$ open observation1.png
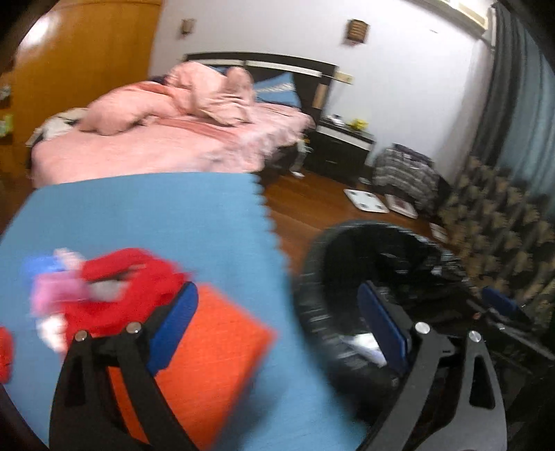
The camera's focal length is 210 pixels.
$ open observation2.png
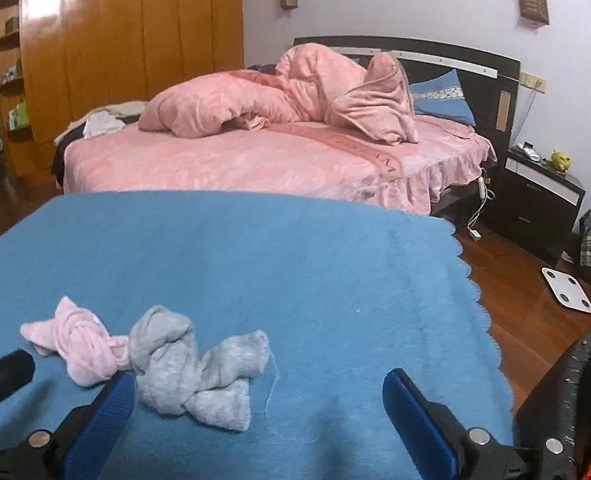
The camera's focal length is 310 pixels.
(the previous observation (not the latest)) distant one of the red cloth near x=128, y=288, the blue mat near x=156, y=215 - The blue mat.
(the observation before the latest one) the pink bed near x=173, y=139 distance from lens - 73 centimetres.
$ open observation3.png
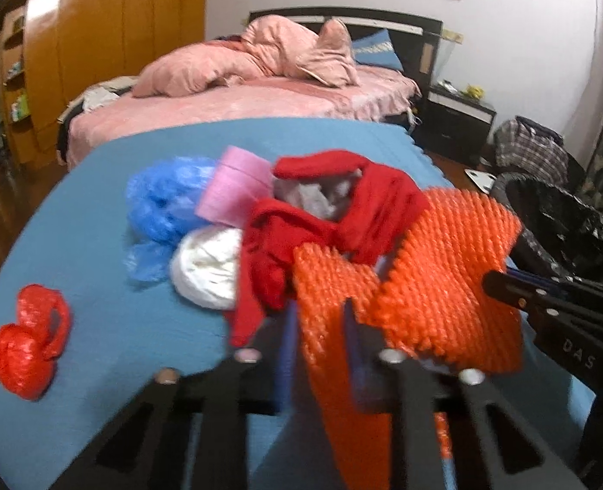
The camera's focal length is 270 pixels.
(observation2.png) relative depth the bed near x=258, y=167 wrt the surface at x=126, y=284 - 43 centimetres.
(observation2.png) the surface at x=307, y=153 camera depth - 78 centimetres.
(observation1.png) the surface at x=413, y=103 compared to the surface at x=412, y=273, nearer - The surface at x=412, y=273.
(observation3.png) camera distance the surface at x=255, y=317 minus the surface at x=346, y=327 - 3 centimetres.
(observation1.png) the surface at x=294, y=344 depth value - 20 centimetres.
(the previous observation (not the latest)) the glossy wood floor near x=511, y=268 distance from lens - 124 centimetres.
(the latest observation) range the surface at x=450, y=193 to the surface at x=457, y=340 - 13 centimetres.
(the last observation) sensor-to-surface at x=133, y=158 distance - 32 centimetres.
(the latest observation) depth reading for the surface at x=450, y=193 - 20 centimetres.
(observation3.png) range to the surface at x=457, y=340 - 12 centimetres.
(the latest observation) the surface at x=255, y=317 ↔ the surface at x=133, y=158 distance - 34 centimetres.
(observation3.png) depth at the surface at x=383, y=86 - 123 centimetres.
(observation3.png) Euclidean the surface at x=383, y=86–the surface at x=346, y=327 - 152 centimetres.
